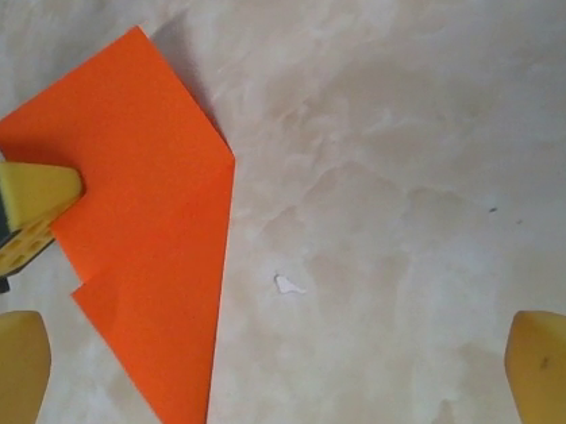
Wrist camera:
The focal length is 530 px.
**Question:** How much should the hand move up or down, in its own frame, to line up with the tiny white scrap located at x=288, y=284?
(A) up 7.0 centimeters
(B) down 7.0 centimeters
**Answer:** B

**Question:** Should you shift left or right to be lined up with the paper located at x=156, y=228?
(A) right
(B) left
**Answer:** B

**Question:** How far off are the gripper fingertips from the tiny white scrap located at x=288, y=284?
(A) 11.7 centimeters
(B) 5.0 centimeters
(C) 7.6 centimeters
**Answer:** A

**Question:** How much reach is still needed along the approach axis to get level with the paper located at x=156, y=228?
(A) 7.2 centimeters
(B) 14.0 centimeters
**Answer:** B

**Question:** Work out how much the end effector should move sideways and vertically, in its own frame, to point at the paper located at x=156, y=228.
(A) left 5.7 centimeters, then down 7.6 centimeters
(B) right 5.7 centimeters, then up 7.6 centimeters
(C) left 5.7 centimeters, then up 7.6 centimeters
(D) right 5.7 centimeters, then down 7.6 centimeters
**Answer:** A

